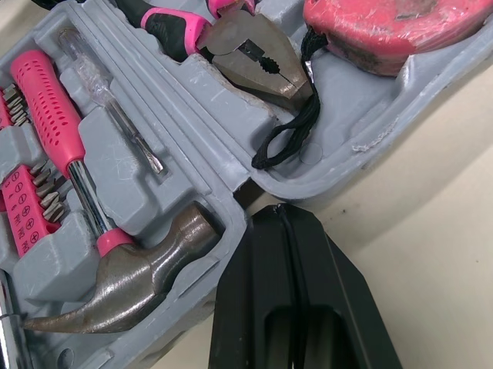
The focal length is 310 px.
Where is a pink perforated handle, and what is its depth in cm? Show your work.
Pixel: (55, 117)
Edge pixels: (34, 120), (72, 104)
Size in pixels = √((72 - 34)² + (120 - 104)²) = 41 px
Actual size ≈ 1.9 cm
Distance from the camera = focal length · actual size / size in pixels = 310 · 1.9 / 41 = 14.4 cm
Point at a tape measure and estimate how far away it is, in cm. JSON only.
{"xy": [375, 34], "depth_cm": 9.0}
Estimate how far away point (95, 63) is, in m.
0.153
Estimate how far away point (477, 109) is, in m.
0.093
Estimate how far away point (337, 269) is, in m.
0.068
